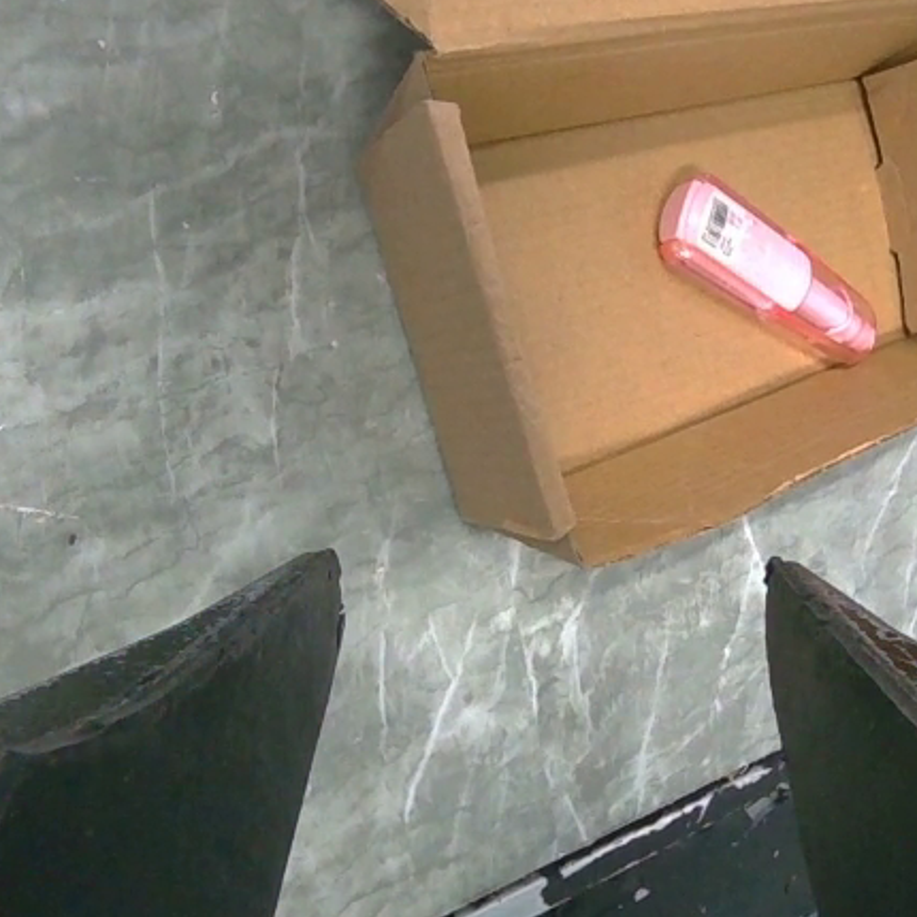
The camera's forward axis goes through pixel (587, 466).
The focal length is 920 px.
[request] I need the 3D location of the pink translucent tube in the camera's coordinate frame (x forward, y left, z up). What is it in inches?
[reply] [10.1, -1.5, 2.4]
